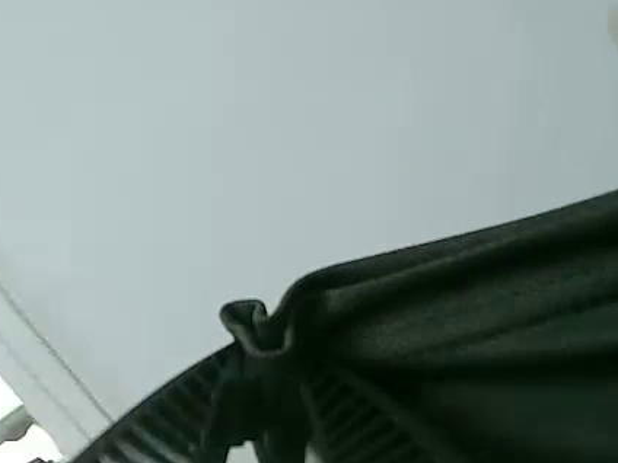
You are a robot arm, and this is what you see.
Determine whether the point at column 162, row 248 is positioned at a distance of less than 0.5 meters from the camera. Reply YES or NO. NO.
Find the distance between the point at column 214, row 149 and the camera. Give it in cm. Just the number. 69.7
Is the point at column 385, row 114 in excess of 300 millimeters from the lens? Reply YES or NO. YES.
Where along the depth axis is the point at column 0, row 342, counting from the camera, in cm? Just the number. 73.4
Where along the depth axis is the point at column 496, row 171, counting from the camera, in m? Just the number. 0.671
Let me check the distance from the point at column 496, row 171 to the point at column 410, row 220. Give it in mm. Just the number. 99
